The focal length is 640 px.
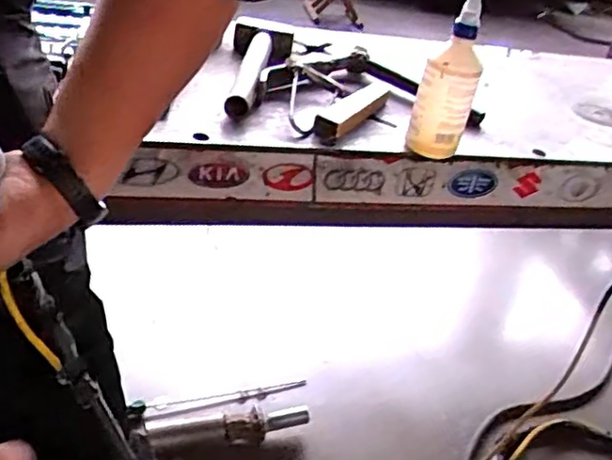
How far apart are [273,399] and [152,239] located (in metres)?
0.56

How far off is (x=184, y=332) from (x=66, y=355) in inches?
34.92

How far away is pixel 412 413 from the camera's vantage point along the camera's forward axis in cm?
126.9

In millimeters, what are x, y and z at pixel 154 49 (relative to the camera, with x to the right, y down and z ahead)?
(-103, -122, 430)

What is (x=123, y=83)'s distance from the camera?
0.43 metres

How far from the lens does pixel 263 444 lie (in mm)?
1109

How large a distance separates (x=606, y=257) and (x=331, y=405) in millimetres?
1225

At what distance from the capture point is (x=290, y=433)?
1142mm

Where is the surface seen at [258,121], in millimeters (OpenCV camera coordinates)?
(-65, -147, 864)

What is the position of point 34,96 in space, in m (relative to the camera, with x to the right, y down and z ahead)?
(-0.232, -0.114, 0.543)

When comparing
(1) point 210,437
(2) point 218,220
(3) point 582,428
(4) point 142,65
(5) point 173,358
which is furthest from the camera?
(5) point 173,358

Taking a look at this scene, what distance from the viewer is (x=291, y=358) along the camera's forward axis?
4.738 ft

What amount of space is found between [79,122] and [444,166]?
62.4cm

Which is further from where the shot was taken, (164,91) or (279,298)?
(279,298)

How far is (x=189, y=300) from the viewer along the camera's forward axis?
1.51m

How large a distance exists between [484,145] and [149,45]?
0.69 meters

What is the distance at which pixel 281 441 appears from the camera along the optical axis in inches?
44.03

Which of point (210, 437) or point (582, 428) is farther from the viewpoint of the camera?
point (582, 428)

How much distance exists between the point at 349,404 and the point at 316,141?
67.0 cm

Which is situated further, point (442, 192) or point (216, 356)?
point (216, 356)

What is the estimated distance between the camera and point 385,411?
1.28 metres

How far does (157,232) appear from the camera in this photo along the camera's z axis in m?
1.55

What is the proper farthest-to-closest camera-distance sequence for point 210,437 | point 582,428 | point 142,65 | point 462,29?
1. point 582,428
2. point 210,437
3. point 462,29
4. point 142,65
